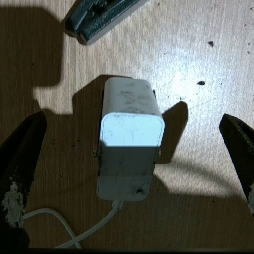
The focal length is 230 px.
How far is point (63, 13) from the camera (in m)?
0.140
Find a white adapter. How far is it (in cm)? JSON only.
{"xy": [132, 140], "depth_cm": 10.3}
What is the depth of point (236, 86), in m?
0.152
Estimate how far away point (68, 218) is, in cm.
17.8
